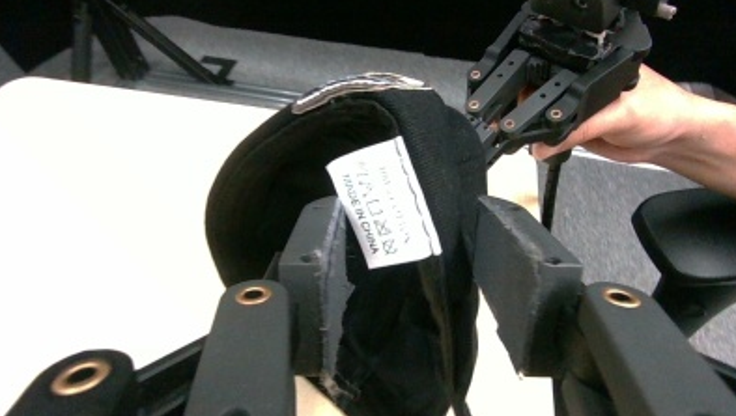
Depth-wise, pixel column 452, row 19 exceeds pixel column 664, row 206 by 67.8 cm.
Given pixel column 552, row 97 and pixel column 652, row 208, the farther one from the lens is pixel column 652, row 208.
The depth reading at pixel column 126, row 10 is 117.4 cm.
